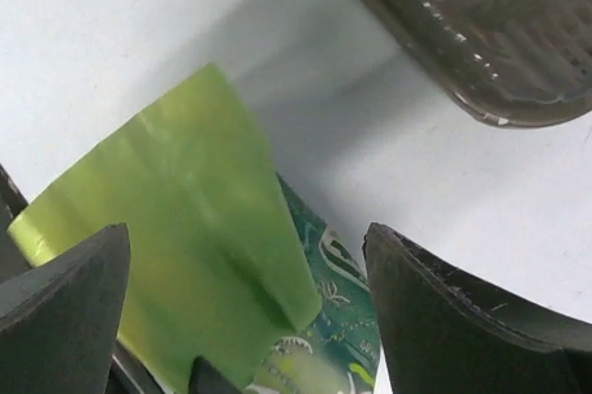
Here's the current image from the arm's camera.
Side offset from my fingertips to the green bag seen at column 223, row 286?
0.011 m to the left.

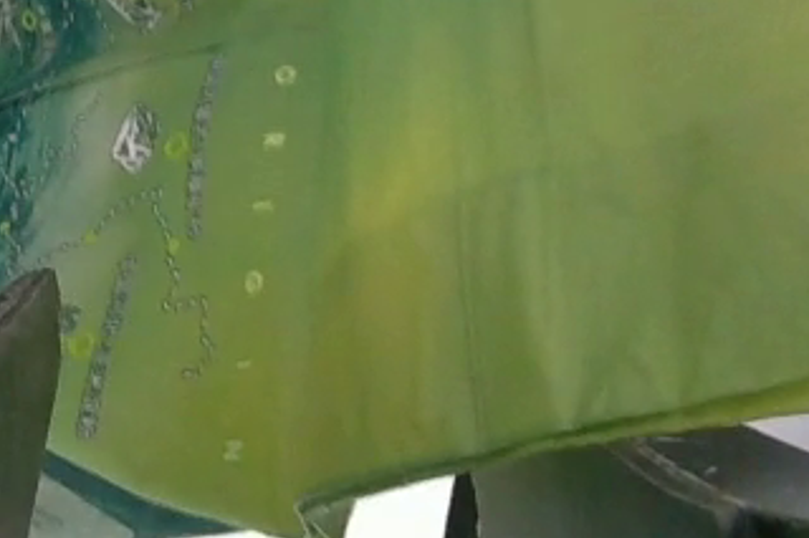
Side offset from my fingertips to the bag seen at column 474, row 97?
0.026 m to the right.

